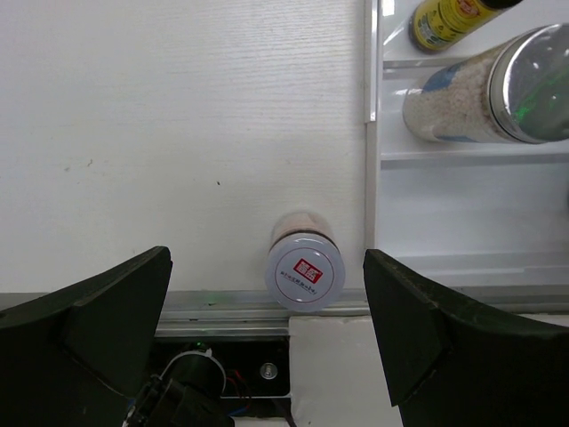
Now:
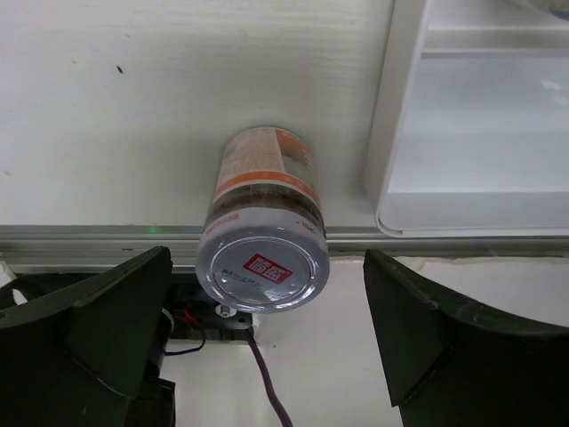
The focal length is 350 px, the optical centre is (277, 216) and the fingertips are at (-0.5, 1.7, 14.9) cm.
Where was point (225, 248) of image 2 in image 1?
[283, 256]
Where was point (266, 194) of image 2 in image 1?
[304, 230]
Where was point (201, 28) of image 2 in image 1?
[265, 160]
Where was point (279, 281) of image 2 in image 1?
[315, 281]
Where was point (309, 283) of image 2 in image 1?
[332, 283]
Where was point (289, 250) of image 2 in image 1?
[320, 255]
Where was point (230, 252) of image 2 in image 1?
[286, 258]
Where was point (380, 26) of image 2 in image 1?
[361, 154]
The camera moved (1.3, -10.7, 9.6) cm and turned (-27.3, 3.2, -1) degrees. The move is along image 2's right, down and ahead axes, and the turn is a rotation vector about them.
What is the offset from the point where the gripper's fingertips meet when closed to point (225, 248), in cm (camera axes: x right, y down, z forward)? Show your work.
Same point in image 1: (283, 256)
Lens distortion: small
Corrected for the turn = (283, 256) rotated by (27.3, -3.2, 1) degrees = (264, 83)
Shift in y = 83 - 248 = -165 px
Pixels from centre = 83 - 216 = -133 px
Depth = (focal length * move down - pixels from centre * move ahead) / shift = (350 * (-10.7) - (-133) * 9.6) / (-165) = (-3745 - (-1276.8)) / (-165) = -2468.2 / (-165) = 15.0 cm
Right of the camera = (x - centre x) * depth / focal length = (225 - 277) * 15.0 / 350 = -2.2 cm
Down from the camera = (y - centre y) * depth / focal length = (248 - 216) * 15.0 / 350 = 1.4 cm
Offset = (right, down, depth) - fingertips = (-2.2, 1.4, 15.0) - (-0.5, 1.7, 14.9) = (-1.7, -0.3, 0.1) cm
Between the fingers? yes
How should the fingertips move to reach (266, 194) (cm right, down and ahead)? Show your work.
Same point in image 1: (304, 230)
Lens distortion: small
Corrected for the turn = (304, 230) rotated by (27.3, -3.2, 1) degrees = (287, 53)
Shift in y = 53 - 194 = -141 px
Pixels from centre = 53 - 216 = -163 px
Depth = (focal length * move down - pixels from centre * move ahead) / shift = (350 * (-10.7) - (-163) * 9.6) / (-141) = (-3745 - (-1564.8)) / (-141) = -2180.2 / (-141) = 15.5 cm
Right of the camera = (x - centre x) * depth / focal length = (266 - 277) * 15.5 / 350 = -0.5 cm
Down from the camera = (y - centre y) * depth / focal length = (194 - 216) * 15.5 / 350 = -1.0 cm
Offset = (right, down, depth) - fingertips = (-0.5, -1.0, 15.5) - (-0.5, 1.7, 14.9) = (0.0, -2.7, 0.6) cm
Between the fingers? no
